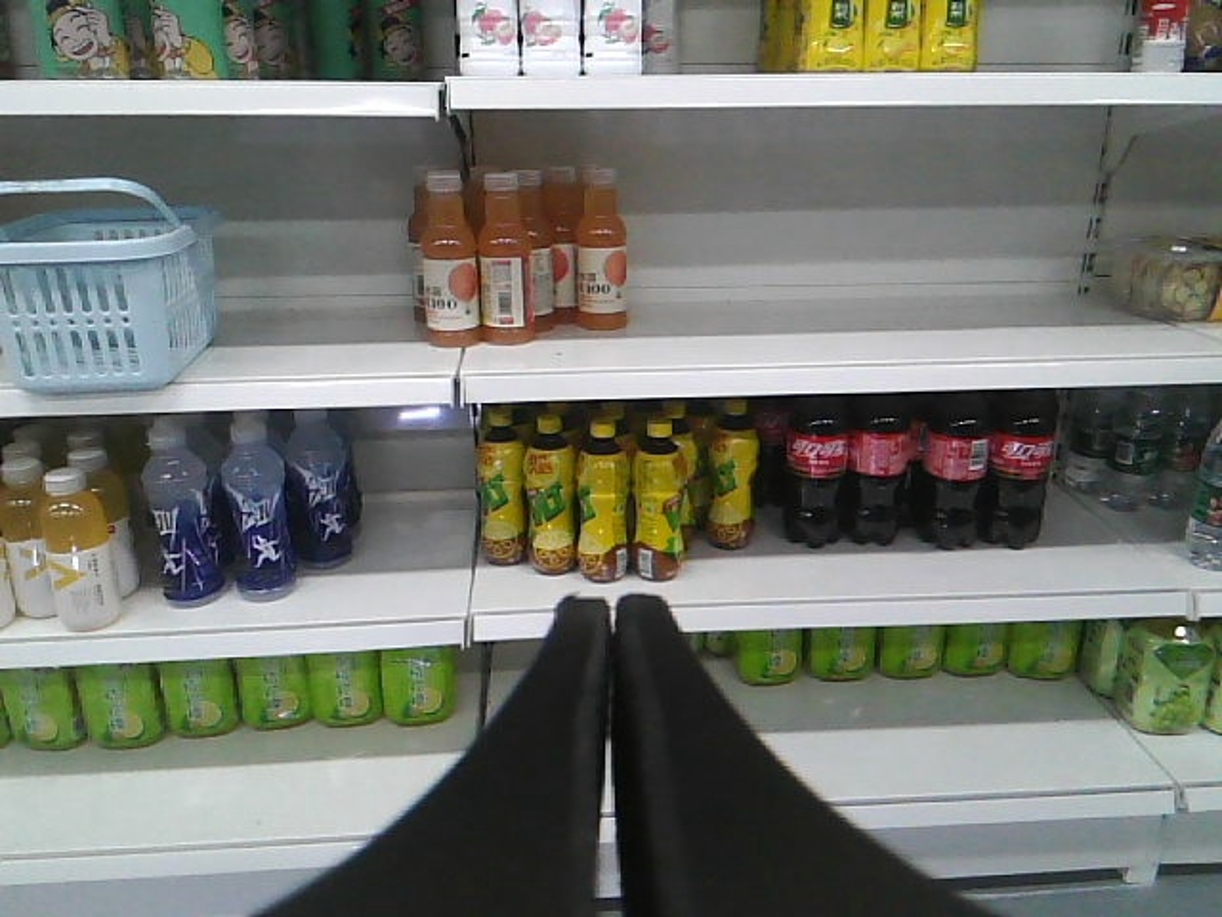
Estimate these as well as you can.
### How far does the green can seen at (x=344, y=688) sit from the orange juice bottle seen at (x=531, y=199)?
About 705mm apart.

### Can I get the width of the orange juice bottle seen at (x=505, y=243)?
Just about 57mm.

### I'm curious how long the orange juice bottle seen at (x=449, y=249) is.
It's about 196mm long.

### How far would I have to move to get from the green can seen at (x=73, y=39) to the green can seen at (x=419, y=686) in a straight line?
Best guess: 861mm.

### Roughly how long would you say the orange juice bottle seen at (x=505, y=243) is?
I'd put the orange juice bottle seen at (x=505, y=243) at 194mm.

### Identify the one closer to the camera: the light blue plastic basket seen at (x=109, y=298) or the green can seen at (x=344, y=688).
The light blue plastic basket sits closer.

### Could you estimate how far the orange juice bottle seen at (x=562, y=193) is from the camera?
It's 1193mm away.

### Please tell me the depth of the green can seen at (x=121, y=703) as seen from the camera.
Roughly 1258mm from the viewpoint.

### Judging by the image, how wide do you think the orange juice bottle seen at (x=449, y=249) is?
It measures about 60mm.

